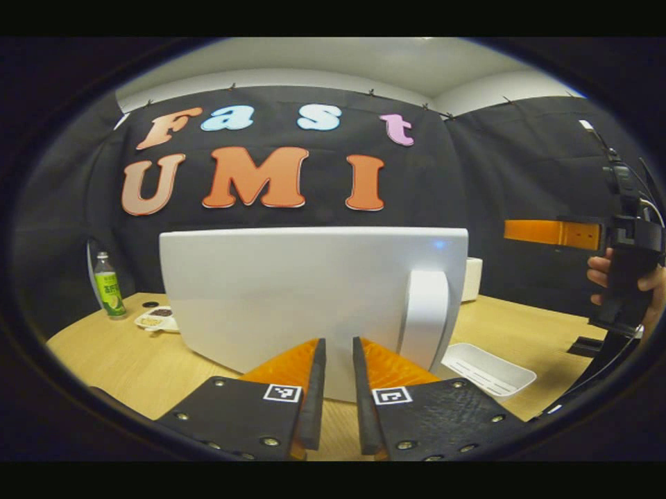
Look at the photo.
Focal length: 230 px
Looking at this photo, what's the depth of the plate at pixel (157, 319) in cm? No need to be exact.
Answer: 39
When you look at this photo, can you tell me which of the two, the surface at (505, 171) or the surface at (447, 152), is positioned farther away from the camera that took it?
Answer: surface at (447, 152)
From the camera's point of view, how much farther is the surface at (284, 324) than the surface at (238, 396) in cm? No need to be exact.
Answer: 12
